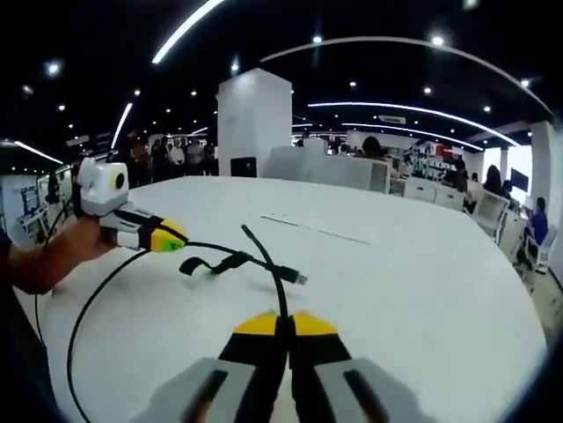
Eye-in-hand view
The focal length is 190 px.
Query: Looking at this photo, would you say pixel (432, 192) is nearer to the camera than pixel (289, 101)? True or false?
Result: True
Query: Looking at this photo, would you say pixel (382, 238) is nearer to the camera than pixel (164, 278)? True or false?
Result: False
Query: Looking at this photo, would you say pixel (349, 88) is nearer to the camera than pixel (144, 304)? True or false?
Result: False
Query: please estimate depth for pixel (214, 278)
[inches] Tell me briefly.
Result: Close to 9.8 inches.
